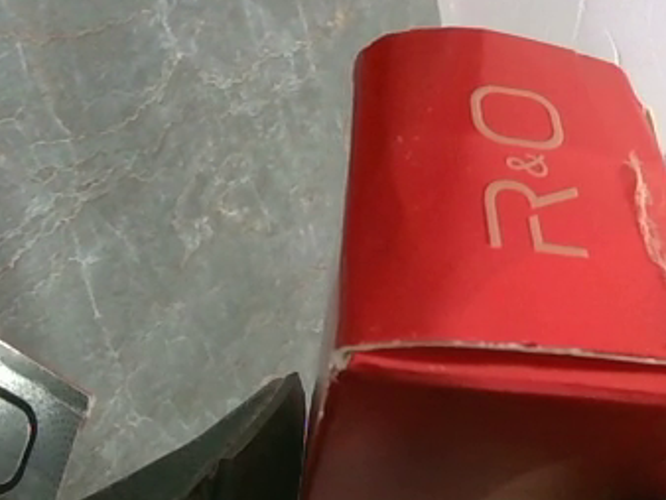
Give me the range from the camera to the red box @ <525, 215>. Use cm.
7.8 cm
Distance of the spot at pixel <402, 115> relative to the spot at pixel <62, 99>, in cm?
23.8 cm
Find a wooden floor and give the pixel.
There isn't a wooden floor in this view.
